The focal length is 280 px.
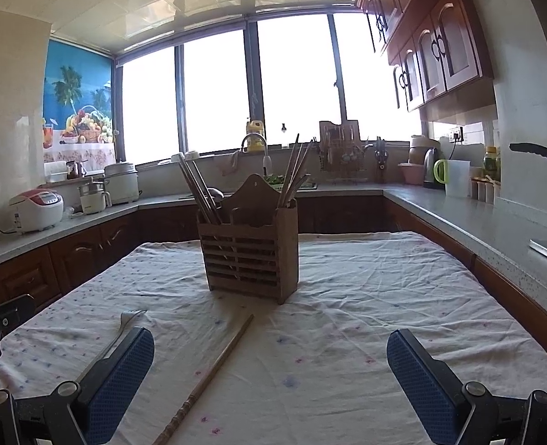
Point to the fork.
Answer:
(117, 334)

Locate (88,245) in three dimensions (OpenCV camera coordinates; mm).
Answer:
(-921, 98, 1178)

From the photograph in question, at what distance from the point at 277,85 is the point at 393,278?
199.7cm

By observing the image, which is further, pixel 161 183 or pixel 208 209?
pixel 161 183

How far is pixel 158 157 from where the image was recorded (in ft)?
7.604

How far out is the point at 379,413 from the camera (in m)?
0.182

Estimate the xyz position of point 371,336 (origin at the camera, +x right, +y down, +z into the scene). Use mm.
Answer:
(116, 131, 295)

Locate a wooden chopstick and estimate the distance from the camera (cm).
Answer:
(204,383), 23.4 cm

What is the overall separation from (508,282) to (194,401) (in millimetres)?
469

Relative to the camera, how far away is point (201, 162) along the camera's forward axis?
2074mm

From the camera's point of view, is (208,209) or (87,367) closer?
(87,367)

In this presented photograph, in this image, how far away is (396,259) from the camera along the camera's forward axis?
529 mm

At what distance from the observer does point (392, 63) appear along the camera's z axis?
1.640 m

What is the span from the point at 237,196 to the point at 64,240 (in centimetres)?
105.0

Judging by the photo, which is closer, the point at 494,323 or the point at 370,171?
the point at 494,323

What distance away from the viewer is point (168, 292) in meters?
0.456

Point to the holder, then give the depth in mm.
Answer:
(251,249), 406 mm

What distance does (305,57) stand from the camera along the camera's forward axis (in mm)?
1961

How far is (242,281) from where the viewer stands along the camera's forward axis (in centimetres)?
42.7

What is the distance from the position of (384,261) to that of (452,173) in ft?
2.522
